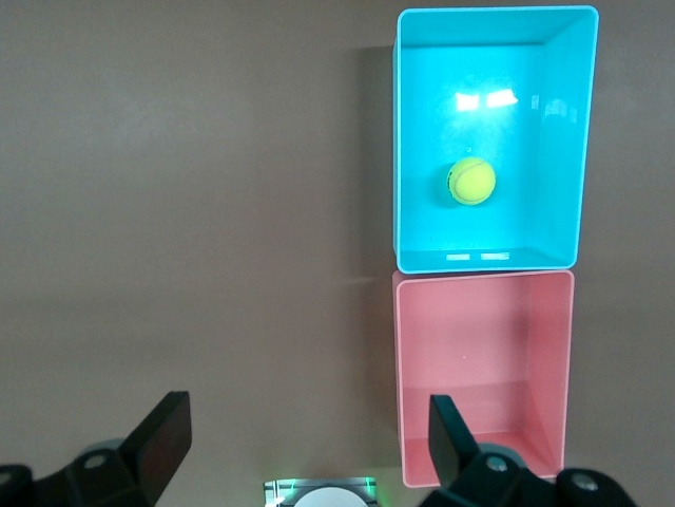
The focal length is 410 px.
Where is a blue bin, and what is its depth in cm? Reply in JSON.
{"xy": [493, 81], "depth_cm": 59.4}
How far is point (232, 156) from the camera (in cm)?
60.3
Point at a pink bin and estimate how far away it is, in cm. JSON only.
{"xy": [483, 340], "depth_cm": 66.6}
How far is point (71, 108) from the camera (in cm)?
58.4
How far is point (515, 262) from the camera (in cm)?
57.6
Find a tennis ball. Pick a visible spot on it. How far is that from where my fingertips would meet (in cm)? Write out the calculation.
Where the fingertips would meet: pixel (313, 404), depth ≈ 16.4 cm
Tennis ball: pixel (471, 179), depth ≈ 56.0 cm
Forward = object depth - fingertip depth = 56.0 - 16.4 = 39.6 cm
Right of the fingertips ≈ 19.2 cm
Down from the fingertips ≈ -16.4 cm
Distance = √(forward² + right² + down²) = √(39.6² + 19.2² + (-16.4)²) = 47.0 cm
